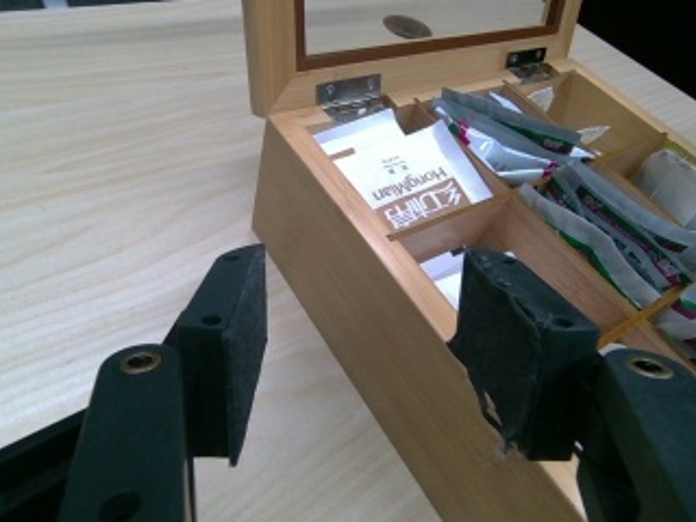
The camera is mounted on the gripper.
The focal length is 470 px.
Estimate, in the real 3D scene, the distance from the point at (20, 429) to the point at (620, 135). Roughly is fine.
14in.
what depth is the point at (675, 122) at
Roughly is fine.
18in.
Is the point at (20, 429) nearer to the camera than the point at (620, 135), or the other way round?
The point at (20, 429).
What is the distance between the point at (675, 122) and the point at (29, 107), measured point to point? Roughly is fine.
21in.
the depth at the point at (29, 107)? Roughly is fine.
11in.
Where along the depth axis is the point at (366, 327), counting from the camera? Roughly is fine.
8in.
